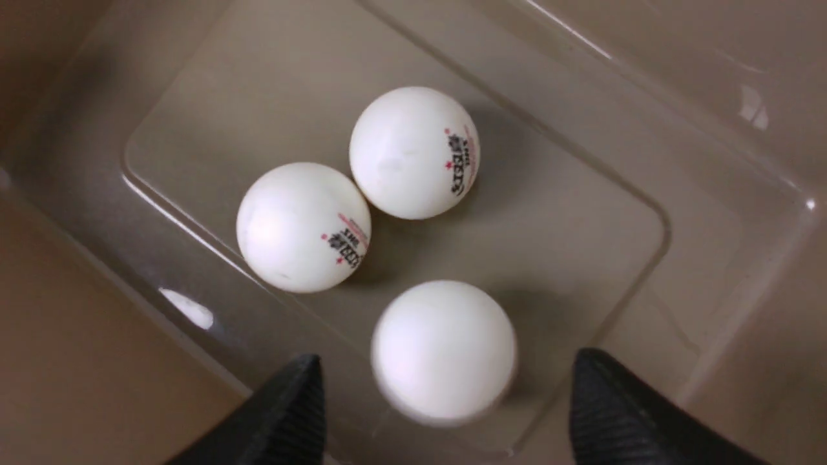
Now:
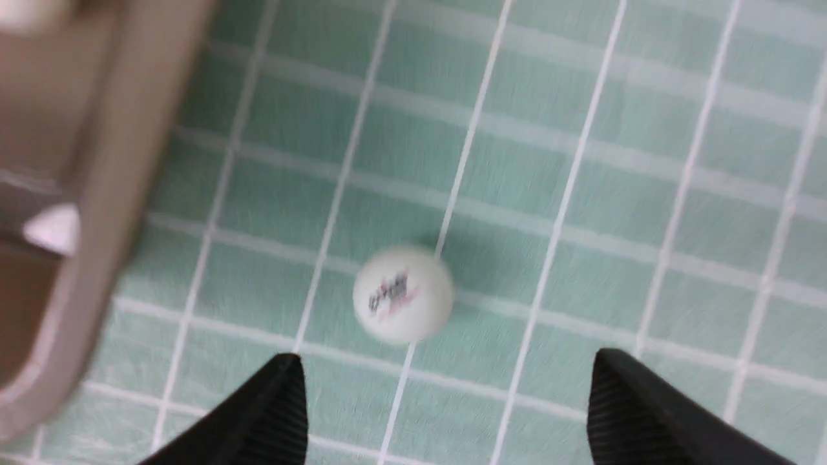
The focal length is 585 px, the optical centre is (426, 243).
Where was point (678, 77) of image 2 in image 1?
out of view
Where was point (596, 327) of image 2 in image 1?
out of view
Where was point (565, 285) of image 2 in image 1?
out of view
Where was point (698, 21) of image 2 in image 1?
out of view
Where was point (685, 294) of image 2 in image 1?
out of view
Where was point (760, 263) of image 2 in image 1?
out of view
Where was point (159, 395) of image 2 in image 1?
out of view
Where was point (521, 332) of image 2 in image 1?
out of view
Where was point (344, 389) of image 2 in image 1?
out of view
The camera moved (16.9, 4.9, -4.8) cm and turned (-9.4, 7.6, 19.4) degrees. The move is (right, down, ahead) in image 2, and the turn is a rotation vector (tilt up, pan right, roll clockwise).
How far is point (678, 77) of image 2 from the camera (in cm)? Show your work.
Same point in image 1: out of view, so can't triangulate
Depth ≈ 26.3 cm
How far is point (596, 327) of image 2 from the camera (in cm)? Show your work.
Same point in image 1: out of view, so can't triangulate
Depth ≈ 26.2 cm
